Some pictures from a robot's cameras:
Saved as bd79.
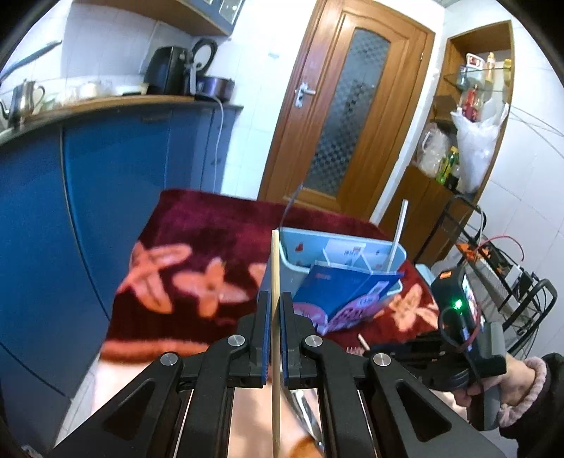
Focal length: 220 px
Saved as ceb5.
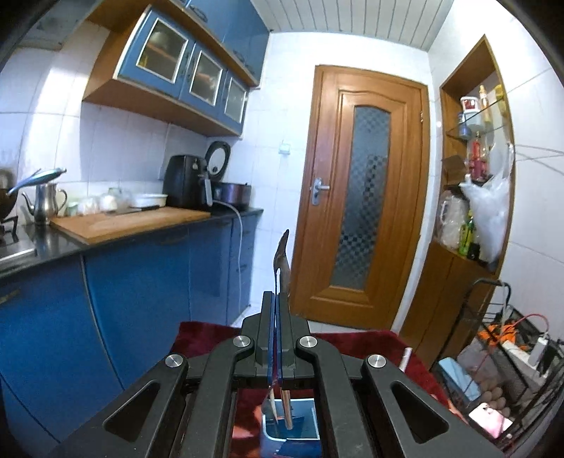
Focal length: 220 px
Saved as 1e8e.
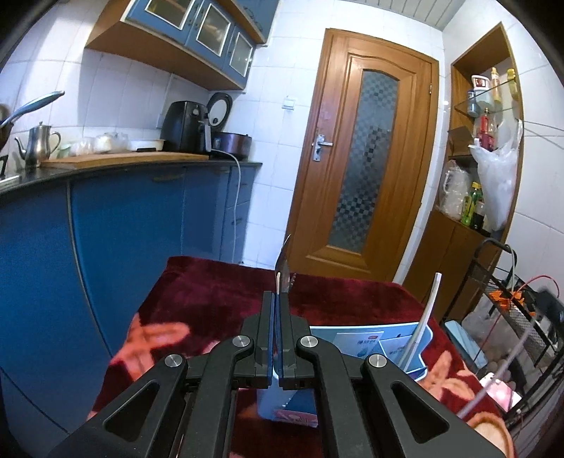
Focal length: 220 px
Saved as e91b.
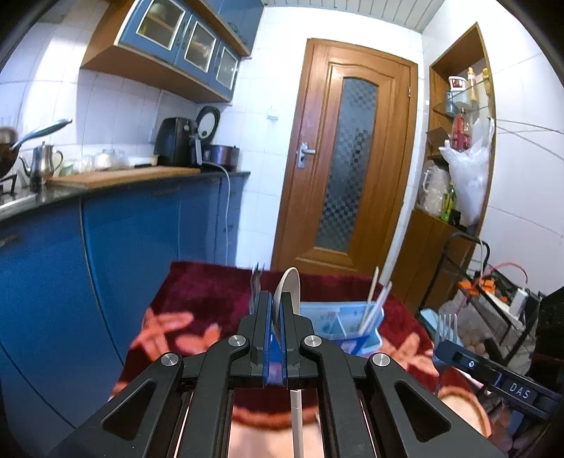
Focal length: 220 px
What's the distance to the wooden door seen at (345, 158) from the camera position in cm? Along the camera's viewing axis, the wooden door seen at (345, 158) is 134.8 cm out.
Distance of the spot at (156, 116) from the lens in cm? The camera is separated from the spot at (156, 116) by 104.2 cm.
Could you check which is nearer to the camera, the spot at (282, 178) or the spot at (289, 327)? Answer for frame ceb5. Looking at the spot at (282, 178) and the spot at (289, 327), what sits nearer the lens is the spot at (289, 327).
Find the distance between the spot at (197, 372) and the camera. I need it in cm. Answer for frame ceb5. The range from the camera to the spot at (197, 372) is 6.3 cm.
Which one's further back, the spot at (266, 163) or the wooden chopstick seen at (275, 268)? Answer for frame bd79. Between the wooden chopstick seen at (275, 268) and the spot at (266, 163), the one that lies farther from the camera is the spot at (266, 163).
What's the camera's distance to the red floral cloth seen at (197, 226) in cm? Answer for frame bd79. Measured from the camera, the red floral cloth seen at (197, 226) is 36.7 cm away.
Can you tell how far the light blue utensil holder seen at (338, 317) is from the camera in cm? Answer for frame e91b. The camera depth at the light blue utensil holder seen at (338, 317) is 29.5 cm.
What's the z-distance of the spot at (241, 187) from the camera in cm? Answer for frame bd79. As far as I can tell, the spot at (241, 187) is 159.4 cm from the camera.
